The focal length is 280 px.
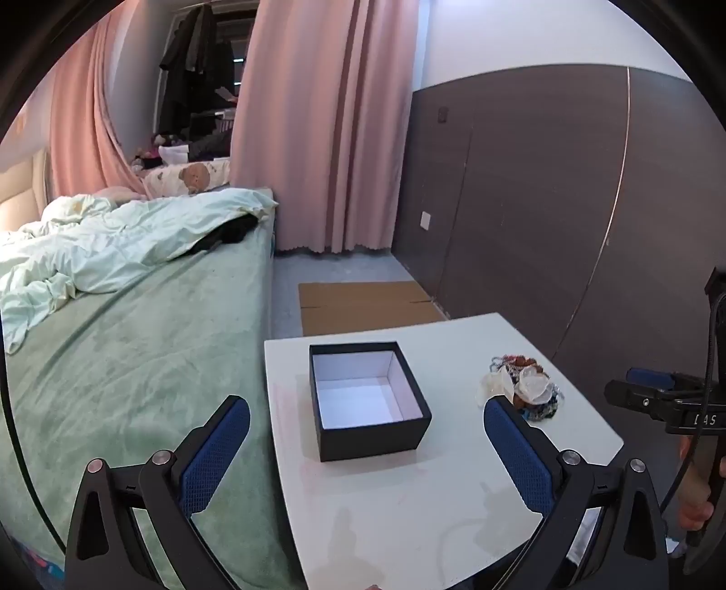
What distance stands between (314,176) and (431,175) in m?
0.667

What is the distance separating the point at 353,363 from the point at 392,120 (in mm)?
1600

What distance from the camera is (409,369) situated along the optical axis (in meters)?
0.300

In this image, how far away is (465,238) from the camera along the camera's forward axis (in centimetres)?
113.3

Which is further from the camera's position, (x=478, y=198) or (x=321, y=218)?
(x=321, y=218)

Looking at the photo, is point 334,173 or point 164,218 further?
point 334,173

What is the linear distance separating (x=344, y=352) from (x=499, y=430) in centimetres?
24.1

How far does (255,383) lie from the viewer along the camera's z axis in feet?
1.081

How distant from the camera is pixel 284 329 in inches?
44.10

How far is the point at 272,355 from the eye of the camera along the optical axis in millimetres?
362

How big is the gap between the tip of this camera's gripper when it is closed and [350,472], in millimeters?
161

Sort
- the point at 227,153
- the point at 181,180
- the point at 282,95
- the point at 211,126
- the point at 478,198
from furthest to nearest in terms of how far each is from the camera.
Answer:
1. the point at 211,126
2. the point at 227,153
3. the point at 181,180
4. the point at 282,95
5. the point at 478,198

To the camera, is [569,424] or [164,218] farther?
[164,218]

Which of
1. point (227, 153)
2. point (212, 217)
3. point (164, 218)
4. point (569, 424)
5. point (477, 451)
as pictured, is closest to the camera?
point (477, 451)

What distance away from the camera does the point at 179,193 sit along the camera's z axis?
132.6cm

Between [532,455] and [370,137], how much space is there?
1.723 m

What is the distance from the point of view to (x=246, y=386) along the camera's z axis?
0.317 metres

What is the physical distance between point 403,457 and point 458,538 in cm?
10.5

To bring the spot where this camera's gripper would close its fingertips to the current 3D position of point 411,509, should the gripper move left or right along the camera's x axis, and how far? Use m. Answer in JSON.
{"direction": "right", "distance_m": 0.043}

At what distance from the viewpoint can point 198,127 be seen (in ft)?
5.868

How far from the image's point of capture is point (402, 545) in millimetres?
179

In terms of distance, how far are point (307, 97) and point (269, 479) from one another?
1.719 meters

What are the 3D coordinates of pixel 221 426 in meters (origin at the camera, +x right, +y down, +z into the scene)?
(-0.048, 0.037, 0.080)

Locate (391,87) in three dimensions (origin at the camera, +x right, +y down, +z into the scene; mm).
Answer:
(153, -1344, 1236)

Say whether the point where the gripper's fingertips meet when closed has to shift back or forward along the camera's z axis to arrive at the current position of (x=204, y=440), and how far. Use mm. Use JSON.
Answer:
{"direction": "back", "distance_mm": 60}

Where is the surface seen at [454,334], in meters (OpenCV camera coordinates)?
(0.150, 0.031, 0.453)

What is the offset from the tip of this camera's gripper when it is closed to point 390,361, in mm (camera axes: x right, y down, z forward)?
(32, 22, 209)
